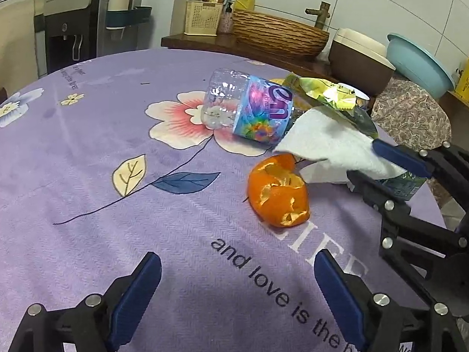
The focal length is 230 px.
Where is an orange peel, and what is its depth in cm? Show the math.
Pixel: (279, 195)
Endpoints: (250, 205), (304, 182)
Span in the image = sqrt((304 - 250)^2 + (205 - 182)^2) = 59 px
Physical span ≈ 4.8 cm
Depth = focal length * physical span / span in the image = 230 * 4.8 / 59 = 18.7 cm
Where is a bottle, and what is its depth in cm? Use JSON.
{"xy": [249, 112], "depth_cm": 20.6}
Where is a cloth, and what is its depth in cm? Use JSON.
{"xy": [49, 172], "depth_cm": 16.4}
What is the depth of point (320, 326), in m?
0.127
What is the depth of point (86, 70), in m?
0.343
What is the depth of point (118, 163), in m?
0.191
